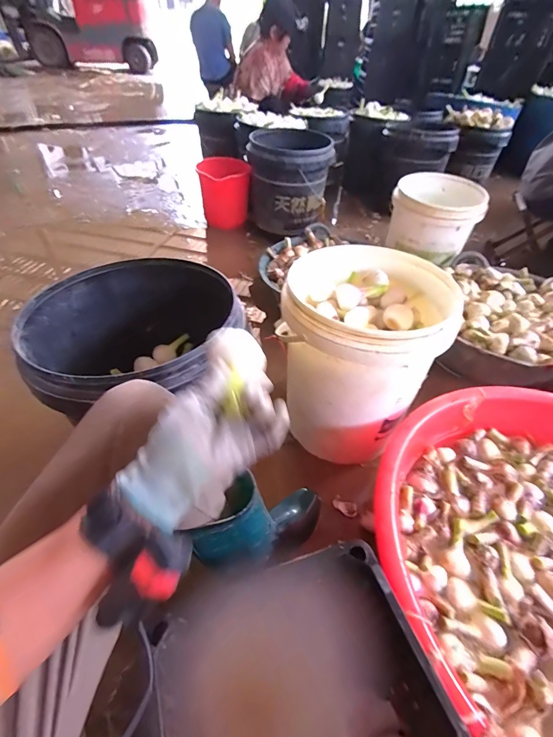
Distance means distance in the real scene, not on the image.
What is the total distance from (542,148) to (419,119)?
0.756 metres

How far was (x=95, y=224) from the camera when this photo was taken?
1.683 meters

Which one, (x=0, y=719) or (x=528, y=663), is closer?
(x=0, y=719)

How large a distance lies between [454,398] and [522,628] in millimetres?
371

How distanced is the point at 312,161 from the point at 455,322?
103.7 cm

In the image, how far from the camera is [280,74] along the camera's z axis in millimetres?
2043

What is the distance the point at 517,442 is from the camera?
0.711m

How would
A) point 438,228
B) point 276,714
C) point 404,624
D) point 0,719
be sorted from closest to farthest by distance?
1. point 0,719
2. point 404,624
3. point 276,714
4. point 438,228

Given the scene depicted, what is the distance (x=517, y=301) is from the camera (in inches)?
38.25

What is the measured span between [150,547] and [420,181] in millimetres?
1394

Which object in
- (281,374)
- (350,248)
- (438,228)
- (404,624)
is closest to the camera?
(404,624)

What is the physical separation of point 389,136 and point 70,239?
1581 millimetres

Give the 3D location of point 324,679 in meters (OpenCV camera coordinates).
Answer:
(0.062, 0.405, 0.448)

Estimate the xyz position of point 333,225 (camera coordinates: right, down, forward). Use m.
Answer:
(0.300, -0.760, 1.824)

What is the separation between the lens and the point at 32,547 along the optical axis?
26.3cm

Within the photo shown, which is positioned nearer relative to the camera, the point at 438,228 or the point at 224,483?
the point at 224,483

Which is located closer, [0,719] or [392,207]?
[0,719]

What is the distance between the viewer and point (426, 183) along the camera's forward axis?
4.029 ft

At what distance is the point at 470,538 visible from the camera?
581mm

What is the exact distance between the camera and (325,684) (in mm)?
443

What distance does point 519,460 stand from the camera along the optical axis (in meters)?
0.687

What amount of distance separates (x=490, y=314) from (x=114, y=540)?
1021 mm

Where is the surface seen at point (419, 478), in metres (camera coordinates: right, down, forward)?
(0.270, 0.208, 0.651)
